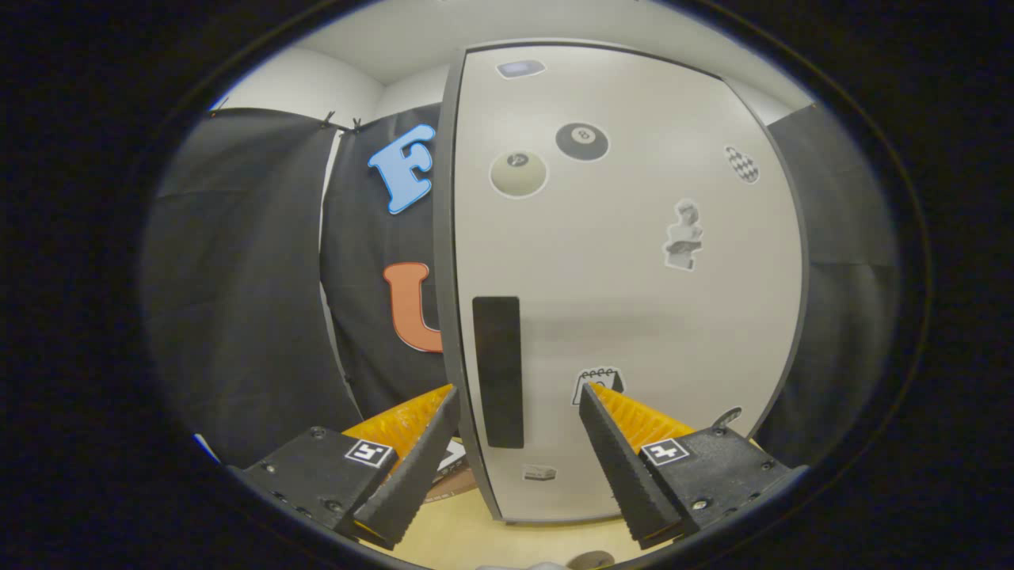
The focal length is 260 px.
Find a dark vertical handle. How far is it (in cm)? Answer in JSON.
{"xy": [494, 309], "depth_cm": 19.0}
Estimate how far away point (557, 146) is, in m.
0.167
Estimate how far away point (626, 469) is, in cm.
6.6
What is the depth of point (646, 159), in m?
0.158
